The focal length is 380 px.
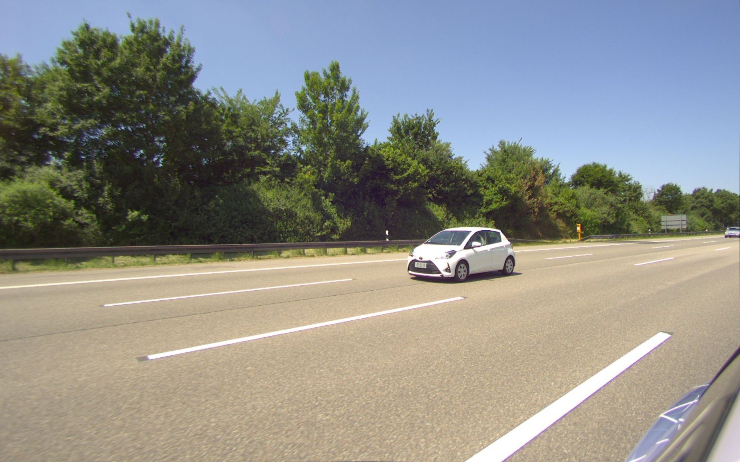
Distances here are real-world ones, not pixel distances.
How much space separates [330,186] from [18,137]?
727 inches

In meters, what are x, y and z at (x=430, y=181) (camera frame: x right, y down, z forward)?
(6.48, -4.34, 37.89)

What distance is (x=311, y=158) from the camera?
30279mm

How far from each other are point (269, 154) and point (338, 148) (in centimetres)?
606

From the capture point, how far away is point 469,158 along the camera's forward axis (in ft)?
155

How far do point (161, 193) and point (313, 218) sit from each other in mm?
9640

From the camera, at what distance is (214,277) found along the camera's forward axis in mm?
10885

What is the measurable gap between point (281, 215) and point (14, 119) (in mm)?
14135

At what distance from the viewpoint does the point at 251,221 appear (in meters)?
23.6

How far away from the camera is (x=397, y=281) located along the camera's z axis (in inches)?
408

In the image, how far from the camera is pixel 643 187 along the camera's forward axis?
3008 inches

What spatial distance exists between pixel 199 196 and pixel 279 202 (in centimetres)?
488

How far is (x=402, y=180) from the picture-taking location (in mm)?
31850

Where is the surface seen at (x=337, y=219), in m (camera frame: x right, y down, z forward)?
(-1.98, -0.48, 27.89)

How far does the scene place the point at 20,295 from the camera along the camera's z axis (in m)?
8.08

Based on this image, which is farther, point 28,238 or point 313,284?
point 28,238

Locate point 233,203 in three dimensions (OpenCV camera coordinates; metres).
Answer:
(-8.00, -1.36, 23.35)

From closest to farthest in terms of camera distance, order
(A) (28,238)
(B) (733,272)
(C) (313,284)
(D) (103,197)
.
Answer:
(C) (313,284)
(B) (733,272)
(A) (28,238)
(D) (103,197)

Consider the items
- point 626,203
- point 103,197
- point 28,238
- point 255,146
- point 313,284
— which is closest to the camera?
point 313,284

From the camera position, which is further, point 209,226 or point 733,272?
point 209,226

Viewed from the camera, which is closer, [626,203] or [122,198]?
[122,198]

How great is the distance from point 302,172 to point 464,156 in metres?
28.5

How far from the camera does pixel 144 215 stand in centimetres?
1998
